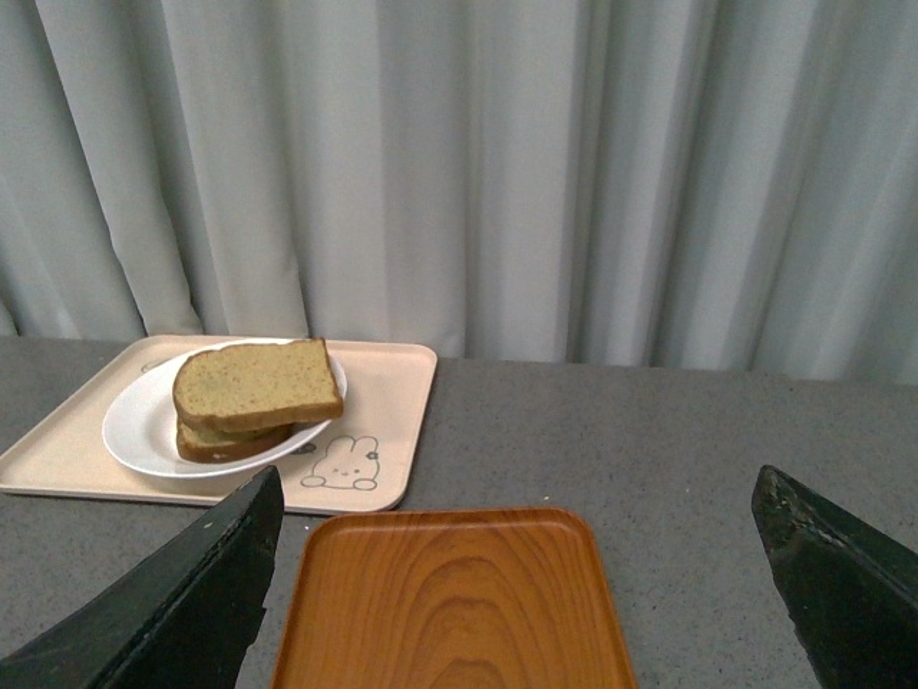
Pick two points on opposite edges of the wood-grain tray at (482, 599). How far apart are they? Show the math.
Physical size ≈ 22.0 cm
Opposite edges: (293, 598), (610, 598)
Size in the image = 610 - 293 = 317 px
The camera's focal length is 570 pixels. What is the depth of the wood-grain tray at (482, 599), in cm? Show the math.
Depth = focal length · physical size / size in the image = 570 · 22.0 / 317 = 39.6 cm
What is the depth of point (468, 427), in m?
0.58
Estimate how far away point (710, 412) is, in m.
0.59
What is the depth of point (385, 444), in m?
0.54
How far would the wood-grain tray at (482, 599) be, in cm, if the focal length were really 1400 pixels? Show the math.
Depth = focal length · physical size / size in the image = 1400 · 22.0 / 317 = 97.2 cm
